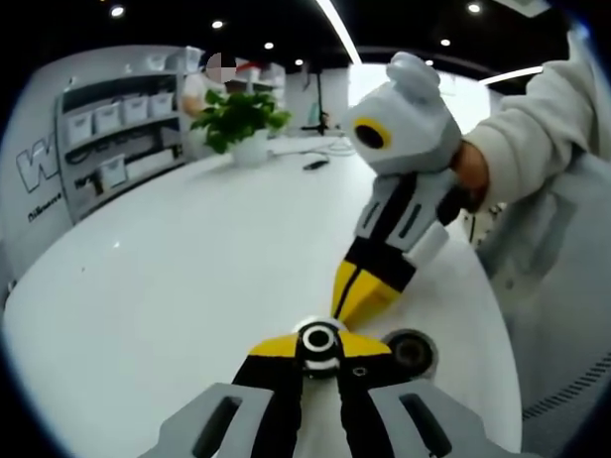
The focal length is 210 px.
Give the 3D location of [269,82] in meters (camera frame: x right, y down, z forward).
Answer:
(-0.738, -2.863, 3.366)

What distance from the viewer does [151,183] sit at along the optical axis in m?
0.79

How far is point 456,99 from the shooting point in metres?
3.39

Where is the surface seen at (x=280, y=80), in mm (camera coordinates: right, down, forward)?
(-593, -3265, 3790)

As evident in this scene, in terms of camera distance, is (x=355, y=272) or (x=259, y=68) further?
(x=259, y=68)

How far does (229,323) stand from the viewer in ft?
0.51

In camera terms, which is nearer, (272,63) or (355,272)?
(355,272)

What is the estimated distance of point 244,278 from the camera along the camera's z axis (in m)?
0.21

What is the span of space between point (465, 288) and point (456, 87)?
5836mm

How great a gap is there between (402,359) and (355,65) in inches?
226.83

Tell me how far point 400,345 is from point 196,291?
19.0 cm

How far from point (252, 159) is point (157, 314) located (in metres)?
0.65

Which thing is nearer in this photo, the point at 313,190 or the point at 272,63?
the point at 313,190

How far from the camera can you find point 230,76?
247.9 cm

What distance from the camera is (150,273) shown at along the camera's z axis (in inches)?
8.55

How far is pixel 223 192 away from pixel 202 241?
226 millimetres

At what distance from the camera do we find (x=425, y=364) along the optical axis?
0.304 ft

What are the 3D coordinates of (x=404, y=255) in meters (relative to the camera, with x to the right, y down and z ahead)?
(0.066, 0.017, 0.129)

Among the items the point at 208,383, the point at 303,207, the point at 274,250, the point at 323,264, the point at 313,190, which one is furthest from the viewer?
the point at 313,190

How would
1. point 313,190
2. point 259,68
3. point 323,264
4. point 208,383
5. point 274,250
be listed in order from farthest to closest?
point 259,68 > point 313,190 > point 274,250 > point 323,264 > point 208,383

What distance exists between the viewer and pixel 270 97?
65.3cm

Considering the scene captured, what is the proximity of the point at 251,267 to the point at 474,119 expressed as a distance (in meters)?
5.92

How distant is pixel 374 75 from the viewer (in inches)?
155.02
